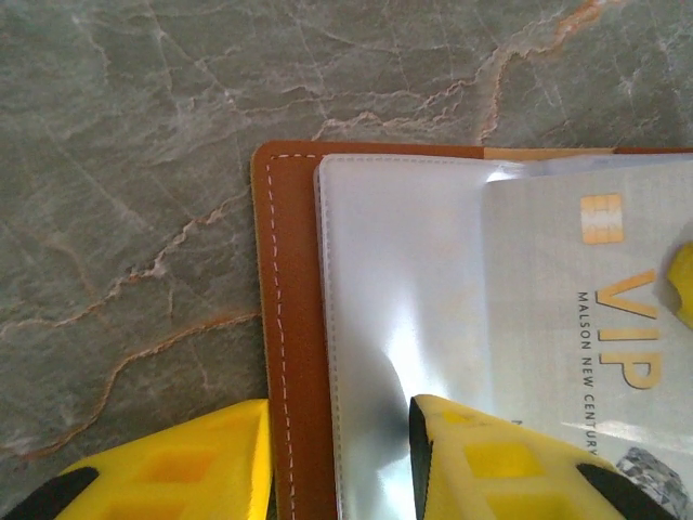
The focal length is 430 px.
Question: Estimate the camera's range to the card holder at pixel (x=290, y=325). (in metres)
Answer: 0.090

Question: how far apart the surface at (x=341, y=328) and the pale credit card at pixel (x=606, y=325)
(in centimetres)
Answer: 6.1

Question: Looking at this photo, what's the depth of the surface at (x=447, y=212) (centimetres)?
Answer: 9.8

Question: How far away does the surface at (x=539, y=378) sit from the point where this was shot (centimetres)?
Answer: 10.1

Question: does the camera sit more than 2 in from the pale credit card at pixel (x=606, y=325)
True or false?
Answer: True

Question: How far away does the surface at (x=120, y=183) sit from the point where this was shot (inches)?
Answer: 3.3

